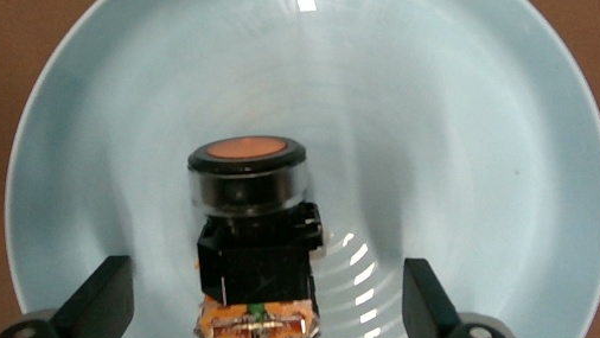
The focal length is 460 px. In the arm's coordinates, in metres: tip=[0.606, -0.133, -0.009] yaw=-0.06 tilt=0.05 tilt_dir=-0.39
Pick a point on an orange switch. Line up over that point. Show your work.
Orange switch: at (251, 263)
Spot straight below the gripper: (267, 283)
Error right in the image ~ -0.003 m
Error up in the image ~ 0.023 m
Image right, in the arm's axes = (cos(yaw), sin(yaw)) = (cos(-0.06), sin(-0.06)) = (0.998, -0.060)
Image up, in the arm's axes = (-sin(yaw), cos(yaw)) = (0.060, 0.998)
Move = error right * image right + error up * image up = -0.003 * (0.998, -0.060) + 0.023 * (0.060, 0.998) = (-0.002, 0.023) m
Goal = tip + move = (0.606, -0.133) + (-0.002, 0.023) = (0.604, -0.110) m
Distance to move = sqrt((-0.002)**2 + 0.023**2) = 0.023 m
Lined up already (within 0.02 m)? 0.023 >= 0.02, so no
